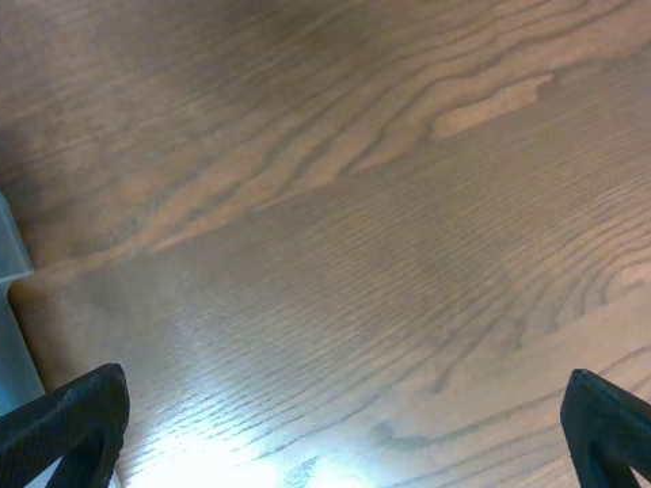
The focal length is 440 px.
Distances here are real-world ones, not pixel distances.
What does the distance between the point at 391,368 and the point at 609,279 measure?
0.204 m

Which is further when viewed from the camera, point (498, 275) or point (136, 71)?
point (498, 275)

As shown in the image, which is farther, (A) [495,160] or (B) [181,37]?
(A) [495,160]

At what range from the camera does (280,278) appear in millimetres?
320

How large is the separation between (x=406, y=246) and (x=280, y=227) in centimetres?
9.6

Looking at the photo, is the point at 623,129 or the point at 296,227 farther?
the point at 623,129

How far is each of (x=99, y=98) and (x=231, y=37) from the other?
0.100m

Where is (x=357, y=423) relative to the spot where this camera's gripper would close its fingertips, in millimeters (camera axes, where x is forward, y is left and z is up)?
(231, -20, -99)

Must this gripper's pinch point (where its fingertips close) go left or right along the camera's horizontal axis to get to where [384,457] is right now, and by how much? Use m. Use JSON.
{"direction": "right", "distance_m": 0.041}

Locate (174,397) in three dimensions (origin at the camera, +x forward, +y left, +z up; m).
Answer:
(0.307, 0.104, -0.106)

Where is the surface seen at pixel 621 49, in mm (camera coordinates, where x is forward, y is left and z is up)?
(367, -258, 169)

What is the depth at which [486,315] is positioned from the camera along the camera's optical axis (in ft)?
1.126

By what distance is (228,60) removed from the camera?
0.317m

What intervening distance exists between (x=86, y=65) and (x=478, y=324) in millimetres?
340

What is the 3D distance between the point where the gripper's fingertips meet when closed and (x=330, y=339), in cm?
23.2

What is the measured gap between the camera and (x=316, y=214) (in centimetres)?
32.4

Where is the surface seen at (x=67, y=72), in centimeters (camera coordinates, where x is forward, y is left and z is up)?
(30.0, 17.3, 11.5)

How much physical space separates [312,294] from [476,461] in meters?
0.187

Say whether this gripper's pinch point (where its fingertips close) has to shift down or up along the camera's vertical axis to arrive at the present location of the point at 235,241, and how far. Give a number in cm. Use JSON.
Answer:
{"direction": "up", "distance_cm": 3.6}

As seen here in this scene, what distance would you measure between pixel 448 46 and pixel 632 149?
0.187 meters

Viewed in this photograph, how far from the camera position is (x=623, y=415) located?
7.3 cm

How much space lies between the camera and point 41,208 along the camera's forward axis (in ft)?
0.973

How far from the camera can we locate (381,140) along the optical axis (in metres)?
0.333

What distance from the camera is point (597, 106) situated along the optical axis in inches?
14.26

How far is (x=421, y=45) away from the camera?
339mm
